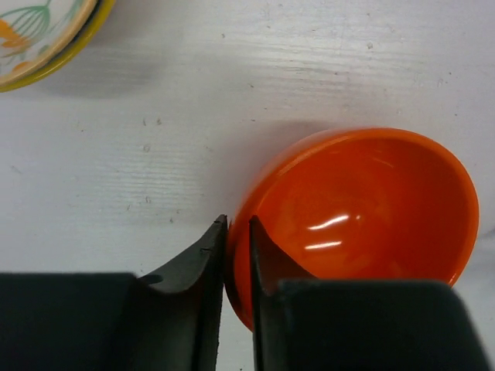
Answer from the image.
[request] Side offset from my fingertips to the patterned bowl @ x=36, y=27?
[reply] left by 8.0 centimetres
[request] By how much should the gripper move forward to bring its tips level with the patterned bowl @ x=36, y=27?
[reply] 5.0 centimetres
